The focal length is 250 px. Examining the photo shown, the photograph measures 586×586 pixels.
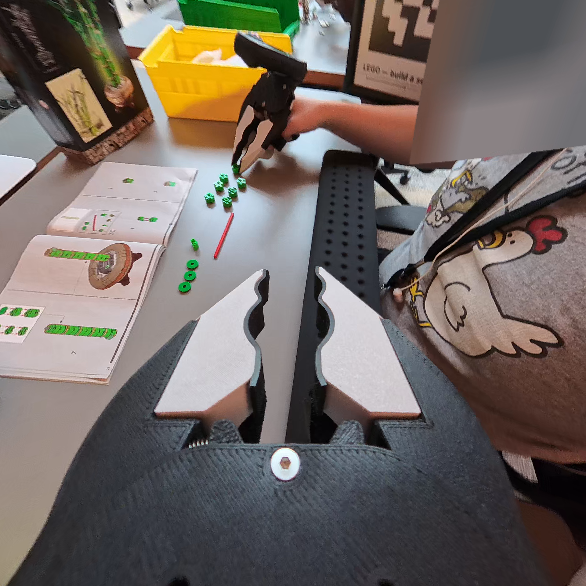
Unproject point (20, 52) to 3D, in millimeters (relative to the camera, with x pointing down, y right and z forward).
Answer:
(-320, -361, 326)

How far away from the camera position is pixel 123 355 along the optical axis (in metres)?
0.284

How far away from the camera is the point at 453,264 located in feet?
0.876

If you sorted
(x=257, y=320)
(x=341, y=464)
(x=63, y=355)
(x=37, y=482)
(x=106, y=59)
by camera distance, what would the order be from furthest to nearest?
1. (x=106, y=59)
2. (x=63, y=355)
3. (x=37, y=482)
4. (x=257, y=320)
5. (x=341, y=464)

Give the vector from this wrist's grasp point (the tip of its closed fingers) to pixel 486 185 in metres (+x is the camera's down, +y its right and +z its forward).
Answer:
(-0.097, 0.200, 0.101)

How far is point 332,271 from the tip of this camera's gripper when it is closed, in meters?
0.193

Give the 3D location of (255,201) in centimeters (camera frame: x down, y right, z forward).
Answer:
(-16.1, -6.6, 43.3)

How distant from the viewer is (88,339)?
0.290m

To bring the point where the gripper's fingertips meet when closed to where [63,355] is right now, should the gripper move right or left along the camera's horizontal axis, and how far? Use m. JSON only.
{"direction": "left", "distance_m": 0.260}

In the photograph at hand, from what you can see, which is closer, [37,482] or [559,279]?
[559,279]

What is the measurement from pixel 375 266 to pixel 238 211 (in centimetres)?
24.3

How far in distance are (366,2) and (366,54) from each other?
8.0cm

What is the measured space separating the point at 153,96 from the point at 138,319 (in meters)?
0.614

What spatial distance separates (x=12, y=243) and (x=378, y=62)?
30.96 inches

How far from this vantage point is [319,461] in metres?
0.050

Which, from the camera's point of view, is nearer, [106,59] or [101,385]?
[101,385]

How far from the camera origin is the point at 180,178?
0.452 m

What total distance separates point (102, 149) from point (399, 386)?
626 millimetres

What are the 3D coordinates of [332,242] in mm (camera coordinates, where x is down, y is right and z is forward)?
(-75, 59, 365)

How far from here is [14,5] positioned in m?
0.310

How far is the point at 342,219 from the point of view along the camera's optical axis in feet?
1.281

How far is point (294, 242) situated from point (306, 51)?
770 millimetres

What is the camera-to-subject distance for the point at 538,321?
0.196 meters

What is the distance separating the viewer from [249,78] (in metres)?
0.487

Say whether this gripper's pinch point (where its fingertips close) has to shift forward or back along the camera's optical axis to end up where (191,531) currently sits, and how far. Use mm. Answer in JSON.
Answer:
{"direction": "back", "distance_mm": 111}

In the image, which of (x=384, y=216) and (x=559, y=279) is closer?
(x=559, y=279)

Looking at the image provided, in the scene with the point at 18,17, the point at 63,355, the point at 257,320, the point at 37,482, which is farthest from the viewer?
the point at 18,17
